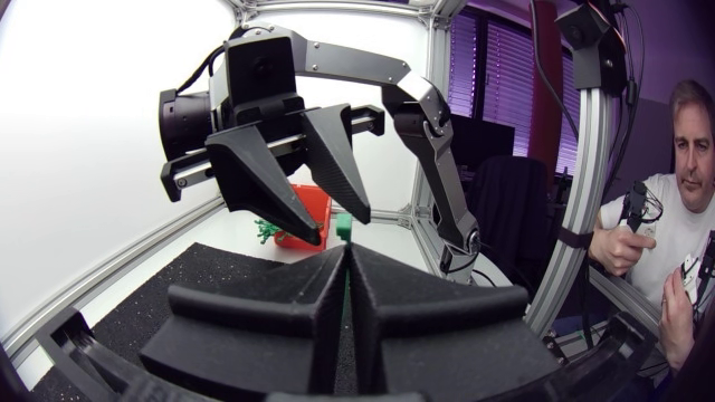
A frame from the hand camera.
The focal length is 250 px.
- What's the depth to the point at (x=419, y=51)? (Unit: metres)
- 0.782 metres
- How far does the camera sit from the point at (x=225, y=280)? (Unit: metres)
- 0.436 metres
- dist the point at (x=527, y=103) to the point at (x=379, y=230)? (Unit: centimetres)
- 267.8 centimetres
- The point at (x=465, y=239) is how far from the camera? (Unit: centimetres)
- 44.5 centimetres
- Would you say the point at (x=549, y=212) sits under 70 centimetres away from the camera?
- No
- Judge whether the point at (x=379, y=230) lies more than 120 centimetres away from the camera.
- No
